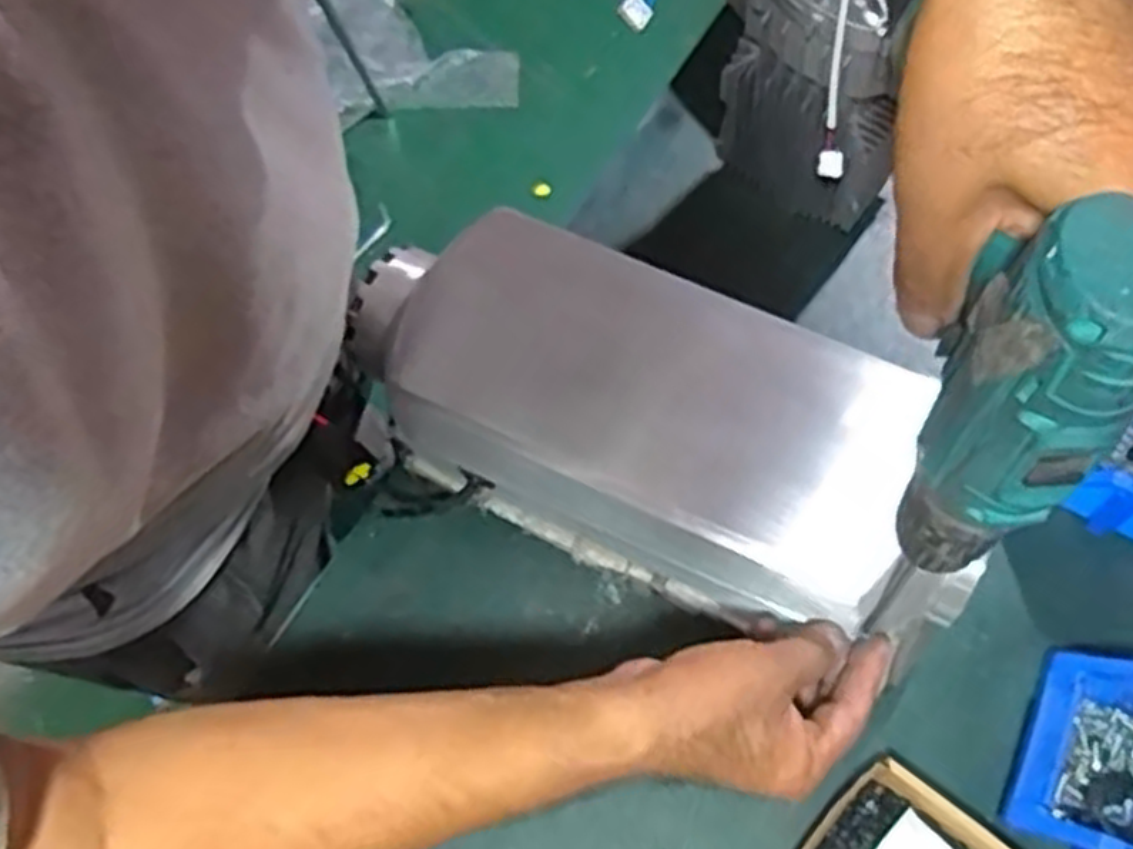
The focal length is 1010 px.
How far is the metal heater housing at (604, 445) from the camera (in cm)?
58.7
